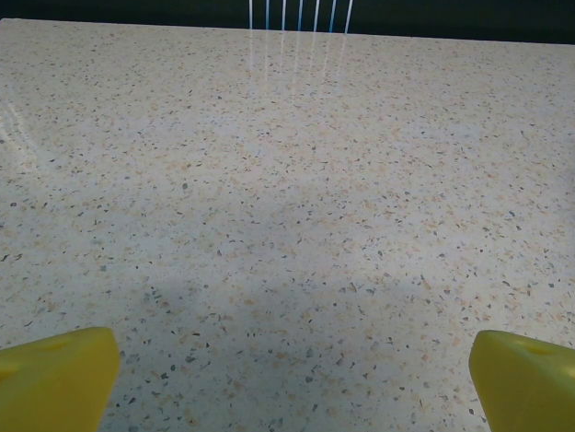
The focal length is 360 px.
Would you say the surface at (121, 52) or the surface at (361, 392) is farther from the camera?
the surface at (121, 52)
If you measured straight from the surface at (361, 392) to the surface at (217, 72) with a ruler, what would you get? (in cm) Don't use digits.
twenty-eight centimetres
What is the distance between the camera and the surface at (91, 364)? (in cm) Don't use digits.
eight centimetres
Is the camera closer to the surface at (506, 64) than to the surface at (217, 72)?
no
How far apart are the surface at (91, 364) and the surface at (528, 103) in real space, point to point? (in cm) Don't use digits.
thirty-eight centimetres
